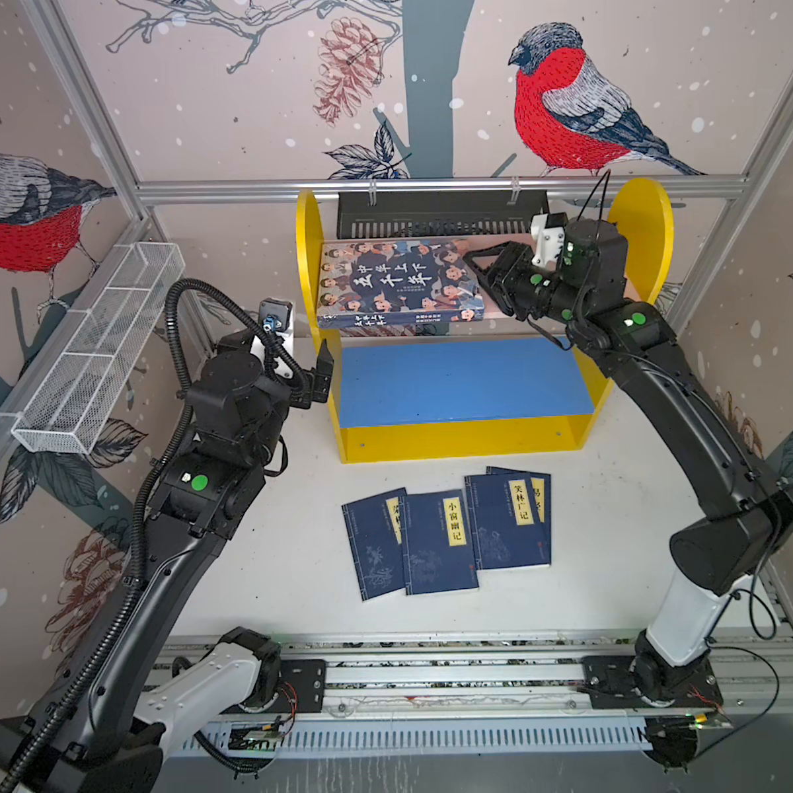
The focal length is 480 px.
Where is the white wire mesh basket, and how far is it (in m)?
(73, 405), 0.715 m
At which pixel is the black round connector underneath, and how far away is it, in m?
(680, 735), 0.726 m
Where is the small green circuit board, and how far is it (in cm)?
(273, 738), 70.6 cm
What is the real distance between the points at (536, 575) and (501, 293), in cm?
51.7
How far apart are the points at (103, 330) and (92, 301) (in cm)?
5.0
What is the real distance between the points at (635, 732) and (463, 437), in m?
0.55
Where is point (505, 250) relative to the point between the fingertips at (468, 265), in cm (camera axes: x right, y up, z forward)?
3.9, 0.3, -7.6
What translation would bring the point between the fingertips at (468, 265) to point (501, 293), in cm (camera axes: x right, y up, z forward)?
3.5, -5.4, -7.7
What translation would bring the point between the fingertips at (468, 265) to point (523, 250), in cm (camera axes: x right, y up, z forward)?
5.9, -0.3, -9.6
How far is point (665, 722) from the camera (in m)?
0.72
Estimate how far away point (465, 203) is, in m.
0.95
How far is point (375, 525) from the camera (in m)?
0.91
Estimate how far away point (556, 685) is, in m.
0.75
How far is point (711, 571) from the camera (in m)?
0.49
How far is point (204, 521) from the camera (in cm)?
43.5
